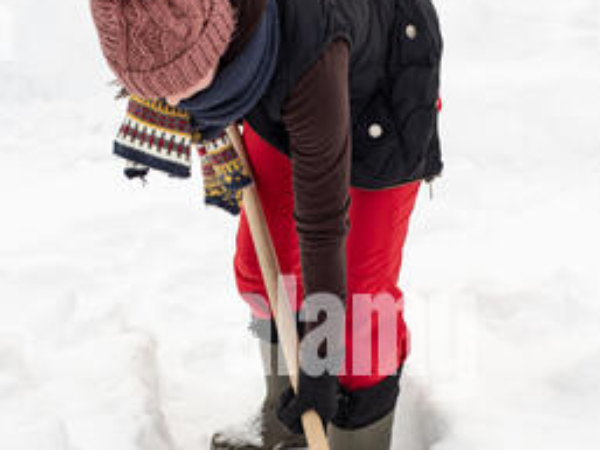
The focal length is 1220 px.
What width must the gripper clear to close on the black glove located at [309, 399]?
0.11 m
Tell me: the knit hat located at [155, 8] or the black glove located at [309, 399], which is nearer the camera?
the knit hat
